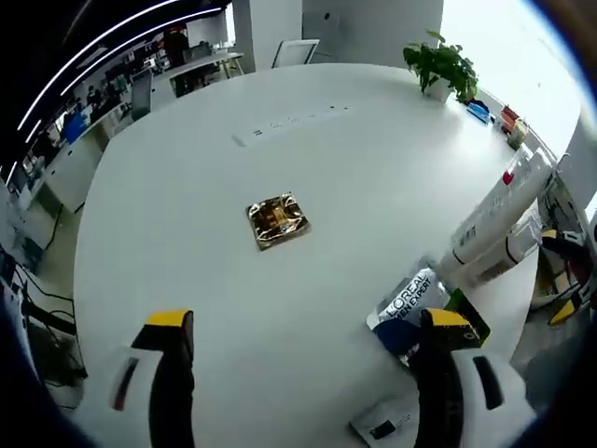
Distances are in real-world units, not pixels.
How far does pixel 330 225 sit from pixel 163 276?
216 millimetres

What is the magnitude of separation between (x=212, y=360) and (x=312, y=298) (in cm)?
12.3

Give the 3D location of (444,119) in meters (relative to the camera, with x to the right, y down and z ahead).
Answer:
(0.483, -0.354, 0.465)

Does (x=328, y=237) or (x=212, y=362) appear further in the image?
(x=328, y=237)

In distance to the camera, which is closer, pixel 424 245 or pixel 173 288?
pixel 173 288

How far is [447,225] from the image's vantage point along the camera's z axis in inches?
9.04

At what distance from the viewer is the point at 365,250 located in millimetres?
213

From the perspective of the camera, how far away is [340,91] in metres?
0.494

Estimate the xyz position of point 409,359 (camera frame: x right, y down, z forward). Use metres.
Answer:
(0.107, 0.136, 0.139)

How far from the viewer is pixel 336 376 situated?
0.140m

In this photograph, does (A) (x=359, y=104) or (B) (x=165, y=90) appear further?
(B) (x=165, y=90)

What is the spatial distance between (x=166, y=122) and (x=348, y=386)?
711 mm

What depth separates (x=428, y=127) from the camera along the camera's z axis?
0.401 metres

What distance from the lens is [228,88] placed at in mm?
557

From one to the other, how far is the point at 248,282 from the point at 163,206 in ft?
0.625

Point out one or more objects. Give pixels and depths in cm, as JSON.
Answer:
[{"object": "gold packet", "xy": [278, 220], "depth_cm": 23.3}]

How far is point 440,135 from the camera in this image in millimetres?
382

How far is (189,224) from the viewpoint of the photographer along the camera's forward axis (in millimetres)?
232
